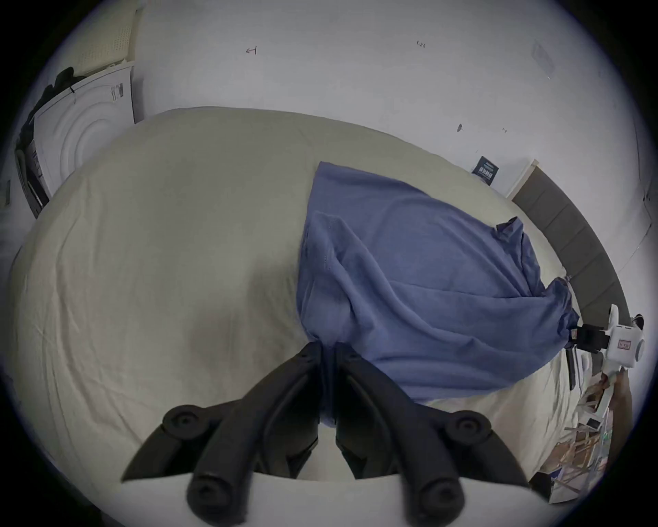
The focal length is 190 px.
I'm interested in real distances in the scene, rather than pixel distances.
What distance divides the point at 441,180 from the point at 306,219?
1.503 feet

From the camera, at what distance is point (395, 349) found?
15.4 centimetres

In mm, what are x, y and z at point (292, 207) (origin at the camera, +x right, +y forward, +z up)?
(-45, 228, 70)

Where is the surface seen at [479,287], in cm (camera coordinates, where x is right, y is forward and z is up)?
(21.0, 21.9, -3.2)

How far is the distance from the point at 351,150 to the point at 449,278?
34.9 centimetres

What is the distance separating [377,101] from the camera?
601 mm

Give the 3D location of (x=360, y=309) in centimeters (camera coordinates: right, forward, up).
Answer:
(2.6, 16.0, -3.8)

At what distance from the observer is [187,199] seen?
0.20 m

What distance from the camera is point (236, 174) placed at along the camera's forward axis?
24.6 cm

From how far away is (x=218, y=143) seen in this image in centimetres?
30.6

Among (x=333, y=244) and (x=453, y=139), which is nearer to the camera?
(x=333, y=244)

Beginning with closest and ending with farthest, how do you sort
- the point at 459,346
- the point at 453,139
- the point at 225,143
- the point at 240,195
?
the point at 459,346 → the point at 240,195 → the point at 225,143 → the point at 453,139

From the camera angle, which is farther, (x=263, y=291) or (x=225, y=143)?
(x=225, y=143)

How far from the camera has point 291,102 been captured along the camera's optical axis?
60.9 centimetres

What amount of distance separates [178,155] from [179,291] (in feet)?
0.99

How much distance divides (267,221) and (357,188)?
145 millimetres

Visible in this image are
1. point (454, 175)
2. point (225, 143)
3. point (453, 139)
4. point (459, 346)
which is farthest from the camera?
point (453, 139)

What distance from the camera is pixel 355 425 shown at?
64 millimetres

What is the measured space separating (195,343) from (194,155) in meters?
0.33

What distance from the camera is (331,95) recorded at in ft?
1.93

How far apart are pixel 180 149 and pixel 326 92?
2.045ft

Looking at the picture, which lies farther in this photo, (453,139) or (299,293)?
(453,139)

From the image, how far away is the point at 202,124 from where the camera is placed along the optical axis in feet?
1.23
